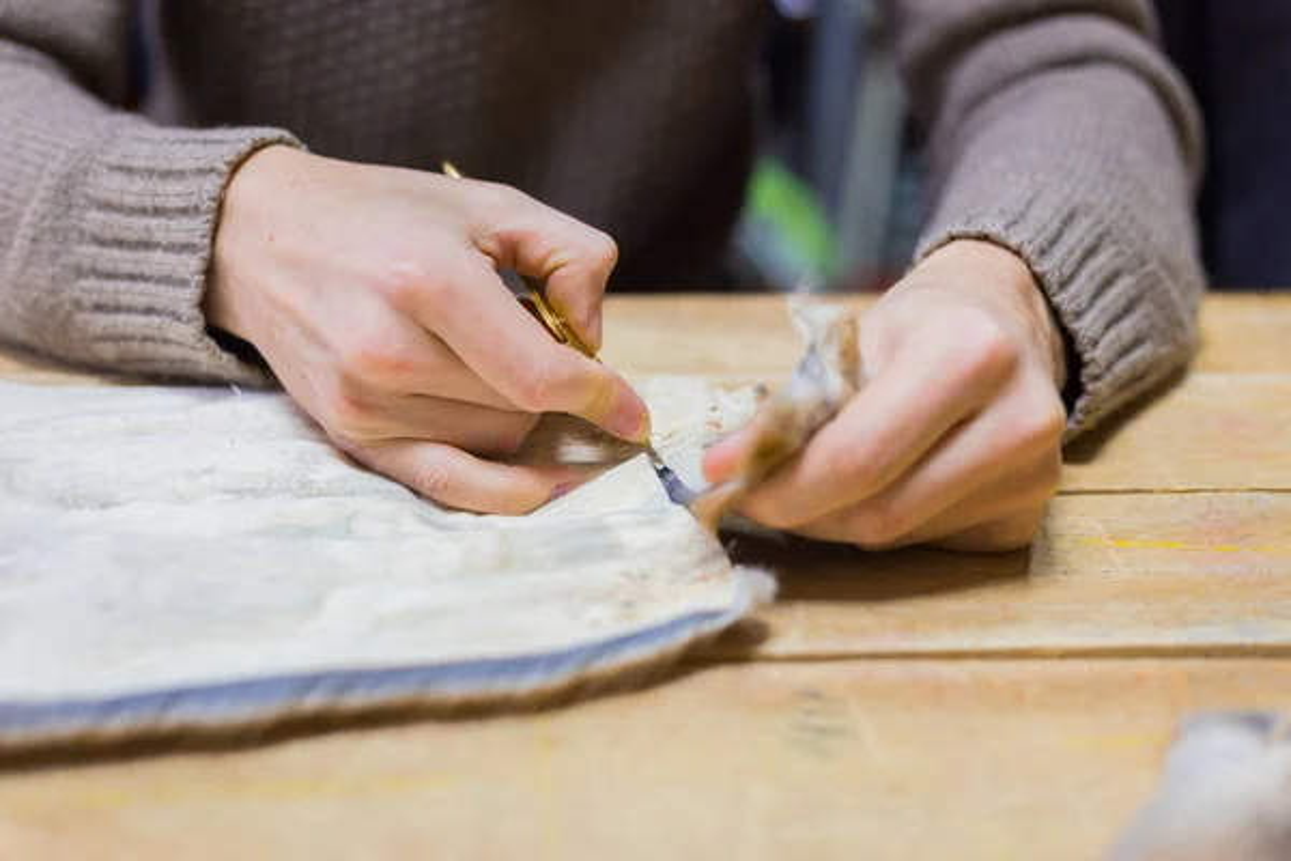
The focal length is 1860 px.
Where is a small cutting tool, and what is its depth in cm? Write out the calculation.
Location: (582, 347)
Edge pixels: (444, 162), (685, 506)
Size in pixels = √((685 - 444)² + (506 - 162)²) = 420 px
Actual size ≈ 12.5 cm
Depth = focal length · actual size / size in pixels = 1860 · 12.5 / 420 = 55.4 cm
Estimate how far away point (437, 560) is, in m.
0.507
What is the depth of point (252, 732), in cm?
46.0
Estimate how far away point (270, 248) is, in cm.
57.3
